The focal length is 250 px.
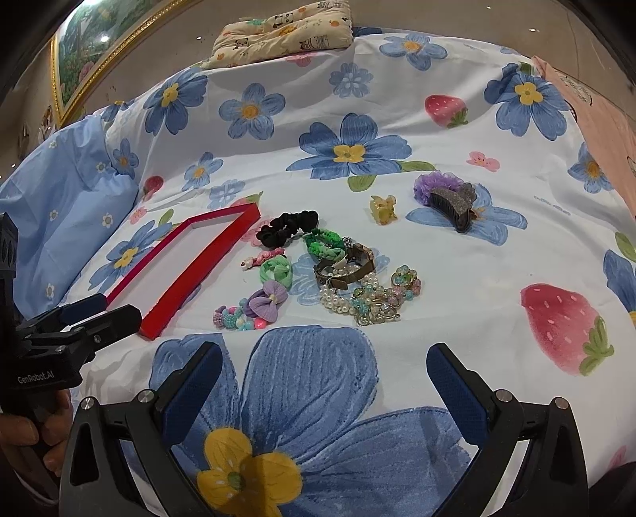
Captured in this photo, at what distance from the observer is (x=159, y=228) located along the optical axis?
1.682 feet

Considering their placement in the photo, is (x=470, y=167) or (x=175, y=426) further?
(x=470, y=167)

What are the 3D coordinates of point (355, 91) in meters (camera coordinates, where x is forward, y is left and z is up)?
(0.490, -0.081, 0.458)

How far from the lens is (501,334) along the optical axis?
147 millimetres

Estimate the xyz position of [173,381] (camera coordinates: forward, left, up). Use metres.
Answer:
(0.072, 0.056, -0.041)

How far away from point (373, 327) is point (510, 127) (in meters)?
0.596

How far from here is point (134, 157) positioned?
611mm

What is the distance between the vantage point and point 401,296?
0.686 feet

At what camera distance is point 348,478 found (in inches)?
4.12

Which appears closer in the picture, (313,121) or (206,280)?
(206,280)

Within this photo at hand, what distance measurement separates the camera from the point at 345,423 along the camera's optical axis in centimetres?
13.2

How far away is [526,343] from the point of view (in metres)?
0.136

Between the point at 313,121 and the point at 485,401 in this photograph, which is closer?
the point at 485,401

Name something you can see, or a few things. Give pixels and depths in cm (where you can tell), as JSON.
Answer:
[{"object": "tray", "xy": [198, 266], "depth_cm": 29.8}, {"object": "patterned pillow", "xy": [284, 29]}]

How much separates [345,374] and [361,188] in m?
0.323

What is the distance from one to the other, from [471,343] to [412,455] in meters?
0.090

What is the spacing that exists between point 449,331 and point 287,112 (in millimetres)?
616

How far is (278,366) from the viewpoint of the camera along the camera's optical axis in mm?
164
